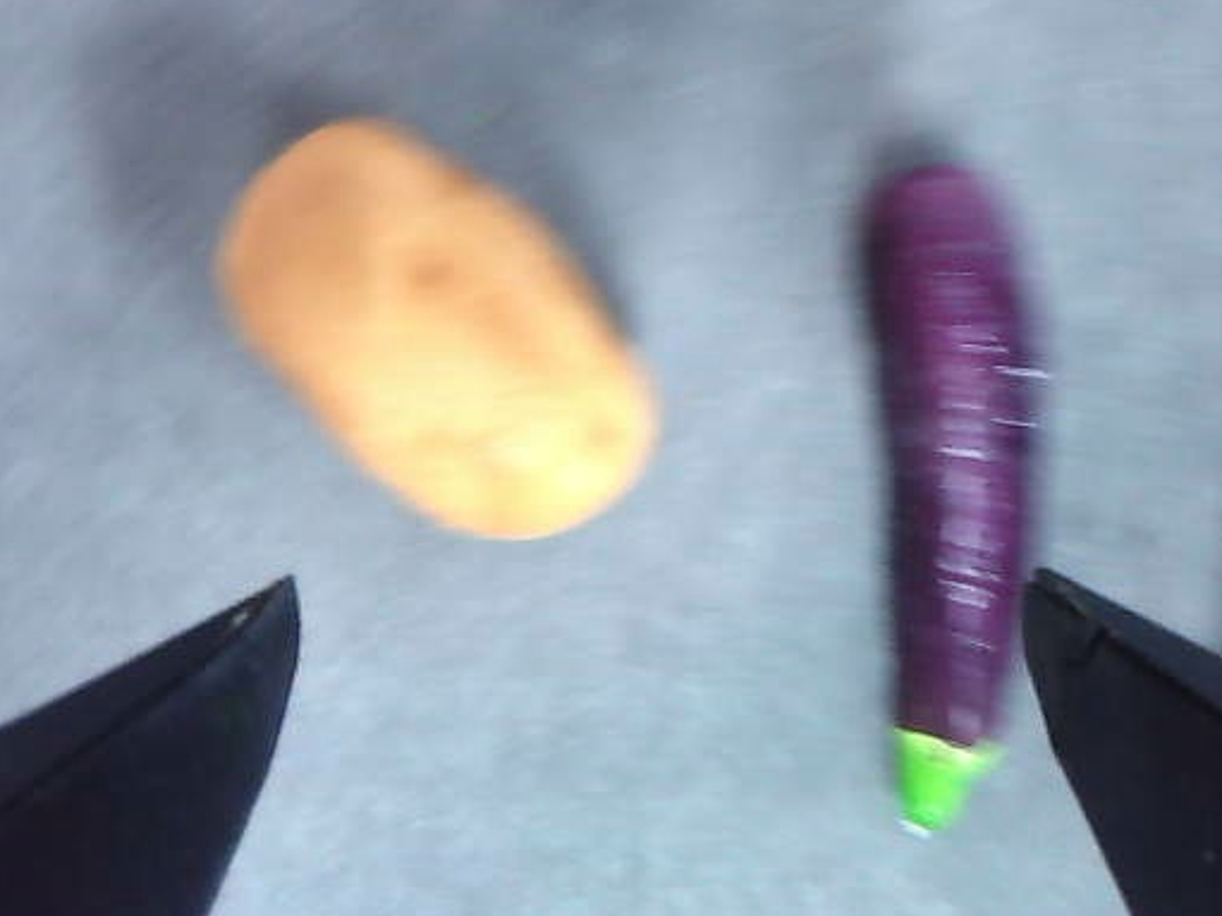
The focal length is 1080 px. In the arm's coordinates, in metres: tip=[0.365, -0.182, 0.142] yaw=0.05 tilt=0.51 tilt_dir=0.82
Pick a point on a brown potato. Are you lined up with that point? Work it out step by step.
Brown potato: pixel (436, 324)
Going straight down, the gripper lands at: (498, 526)
Error right in the picture ≈ -0.014 m
Error up in the picture ≈ 0.039 m
Picture right, in the arm's axes = (cos(yaw), sin(yaw)) = (cos(0.05), sin(0.05)) = (0.999, 0.050)
Picture up, in the arm's axes = (-sin(yaw), cos(yaw)) = (-0.050, 0.999)
Move = error right × picture right + error up × picture up = -0.014 × (0.999, 0.050) + 0.039 × (-0.050, 0.999) = (-0.016, 0.038) m
Target = tip + move = (0.365, -0.182) + (-0.016, 0.038) = (0.349, -0.144) m
Distance to move = √((-0.016)² + 0.038²) = 0.041 m
Lined up (within 0.02 m)? 0.041 ≥ 0.02, so no
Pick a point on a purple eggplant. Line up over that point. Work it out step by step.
Purple eggplant: pixel (957, 465)
Going straight down, the gripper lands at: (498, 526)
Error right in the picture ≈ 0.116 m
Error up in the picture ≈ 0.007 m
Picture right, in the arm's axes = (cos(yaw), sin(yaw)) = (cos(0.05), sin(0.05)) = (0.999, 0.050)
Picture up, in the arm's axes = (-sin(yaw), cos(yaw)) = (-0.050, 0.999)
Move = error right × picture right + error up × picture up = 0.116 × (0.999, 0.050) + 0.007 × (-0.050, 0.999) = (0.116, 0.013) m
Target = tip + move = (0.365, -0.182) + (0.116, 0.013) = (0.481, -0.169) m
Distance to move = √(0.116² + 0.013²) = 0.117 m
Lined up before the move (within 0.02 m)? 0.117 ≥ 0.02, so no
